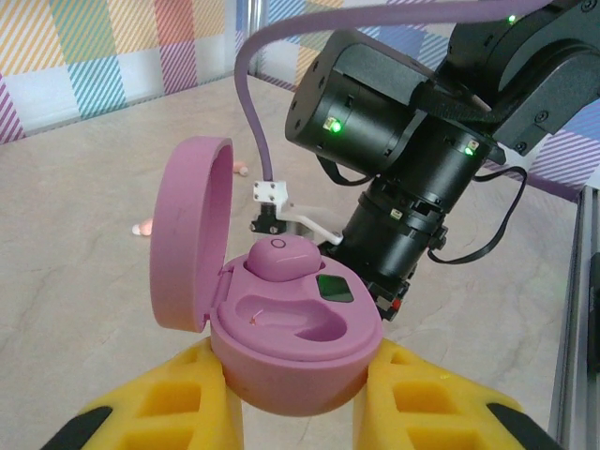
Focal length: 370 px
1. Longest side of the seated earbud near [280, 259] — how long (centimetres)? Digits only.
2.0
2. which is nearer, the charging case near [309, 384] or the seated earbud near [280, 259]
charging case
